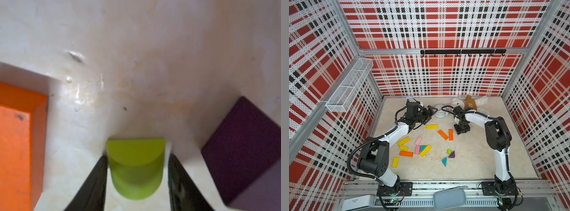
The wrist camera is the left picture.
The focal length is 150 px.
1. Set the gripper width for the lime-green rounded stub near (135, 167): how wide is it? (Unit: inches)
approximately 1.2 in
